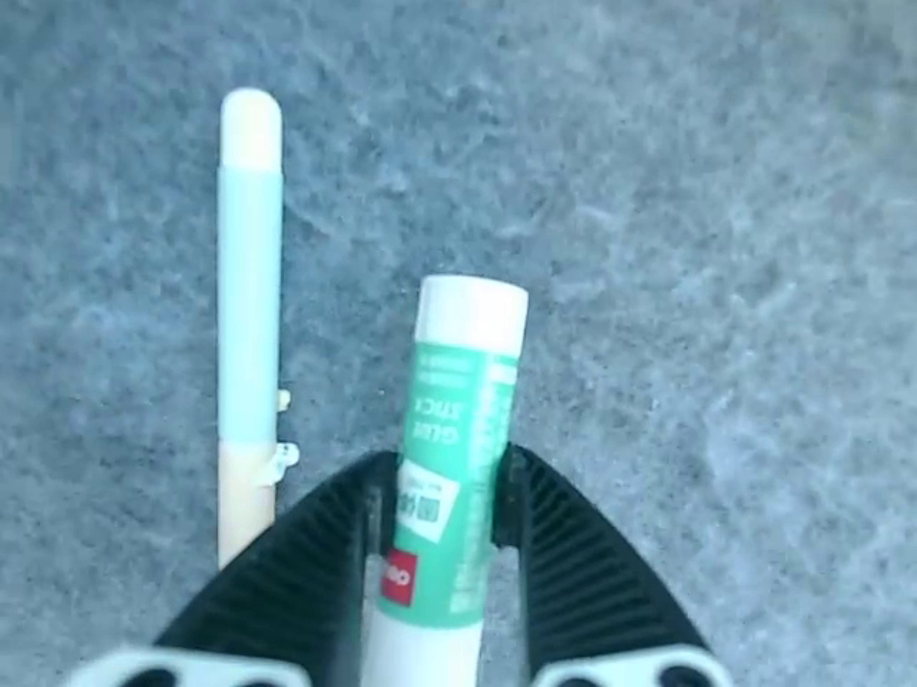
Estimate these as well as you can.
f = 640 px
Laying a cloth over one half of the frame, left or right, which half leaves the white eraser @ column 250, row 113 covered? Left.
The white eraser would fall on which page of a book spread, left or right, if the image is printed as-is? Left.
